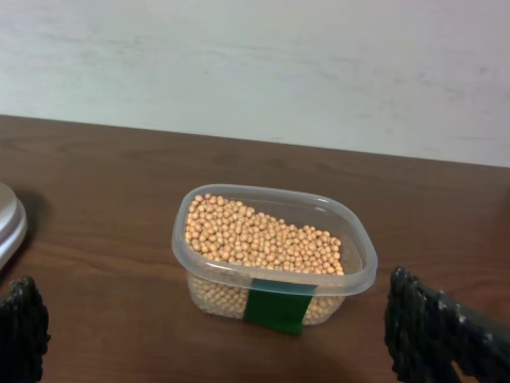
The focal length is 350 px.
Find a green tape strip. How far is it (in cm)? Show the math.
Position in the image: (276, 309)
Edge pixels: (249, 296), (305, 310)
Apparent size = sqrt((305 - 249)**2 + (310 - 296)**2) = 58 px
Physical size ~ 4.5 cm
Depth = focal length * physical size / apparent size = 350 * 4.5 / 58 = 27.2 cm
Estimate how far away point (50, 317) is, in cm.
27.8
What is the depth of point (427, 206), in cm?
46.8
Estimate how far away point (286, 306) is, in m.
0.264
